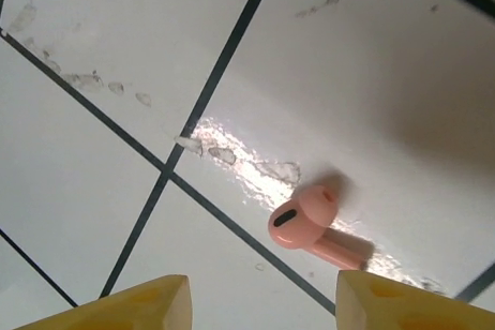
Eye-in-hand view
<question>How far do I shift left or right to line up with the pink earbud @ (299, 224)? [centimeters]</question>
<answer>My estimate is 1.2 cm right.</answer>
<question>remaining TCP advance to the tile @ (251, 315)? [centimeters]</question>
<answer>The tile @ (251, 315) is 4.4 cm ahead.</answer>
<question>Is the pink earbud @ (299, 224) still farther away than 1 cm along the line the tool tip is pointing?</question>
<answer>yes</answer>
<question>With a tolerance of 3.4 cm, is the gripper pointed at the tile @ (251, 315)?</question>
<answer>no</answer>
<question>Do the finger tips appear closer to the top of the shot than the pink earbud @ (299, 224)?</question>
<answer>No.</answer>
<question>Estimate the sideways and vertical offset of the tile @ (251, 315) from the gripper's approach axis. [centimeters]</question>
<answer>Move 0.3 cm left and 5.8 cm down.</answer>
